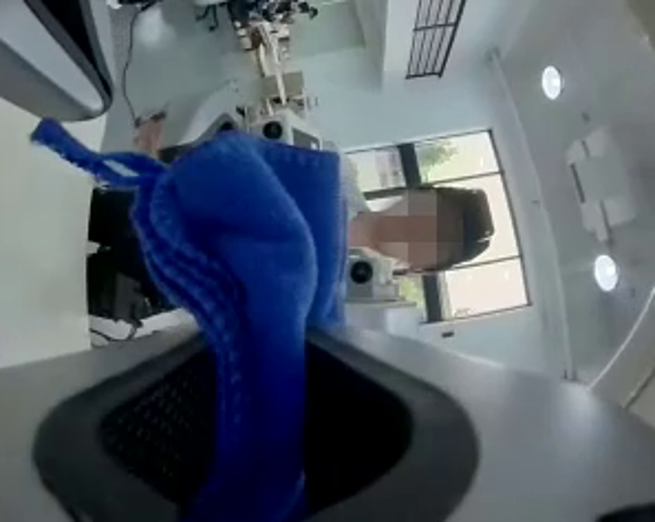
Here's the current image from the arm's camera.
Question: Quick one: pixel column 91, row 40 or pixel column 358, row 113, which is farther out from the camera?
Answer: It's pixel column 358, row 113.

Question: Less than 0.2 metres from the camera: is that where the blue woven cloth at column 239, row 283 is? (Y/N)
Answer: Y

Question: Need to know the nearer one: pixel column 453, row 80 or pixel column 91, row 89.
Answer: Pixel column 91, row 89, by the look of it.

Question: So how far away from us is pixel column 228, row 302 in this picture? No need to be exact.
Answer: Looks like 0.09 metres.

Question: Could you estimate how far pixel column 274, row 322 is from the camera? No need to be exact.
Answer: About 0.09 metres.

